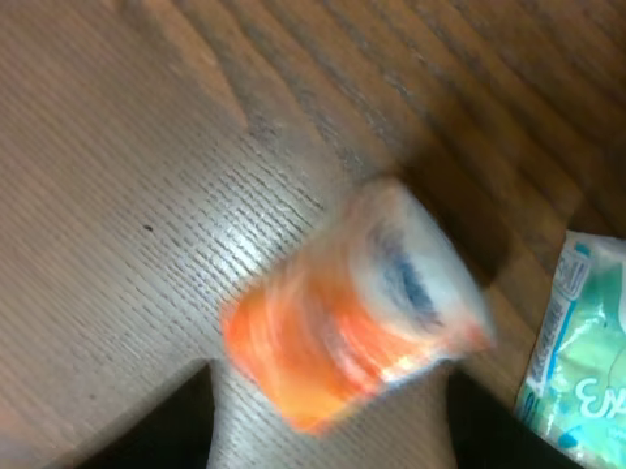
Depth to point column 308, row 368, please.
Approx. 115 mm
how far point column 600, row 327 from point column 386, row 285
Approx. 60 mm
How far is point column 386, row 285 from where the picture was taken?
Approx. 106 mm
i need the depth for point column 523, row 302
Approx. 141 mm
